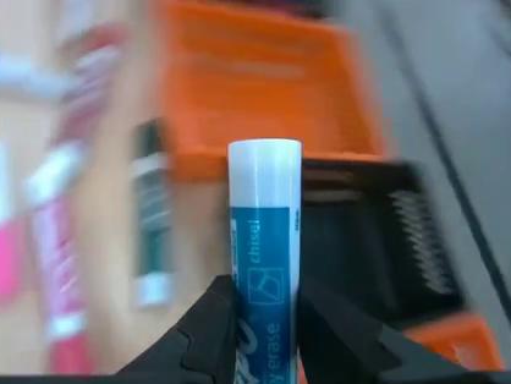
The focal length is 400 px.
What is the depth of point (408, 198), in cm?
28.6
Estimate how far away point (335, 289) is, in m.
0.283
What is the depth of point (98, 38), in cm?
28.4
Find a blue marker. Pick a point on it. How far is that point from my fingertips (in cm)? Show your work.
Where the fingertips would meet: pixel (265, 289), depth ≈ 10.9 cm
Blue marker: pixel (263, 258), depth ≈ 8.8 cm
Ahead = object depth - fingertip depth = 8.8 - 10.9 = -2.1 cm
Right of the fingertips ≈ -0.3 cm
Down from the fingertips ≈ -1.0 cm
Straight-line distance = sqrt(ahead^2 + right^2 + down^2) = sqrt((-2.1)^2 + (-0.3)^2 + (-1.0)^2) = 2.3 cm
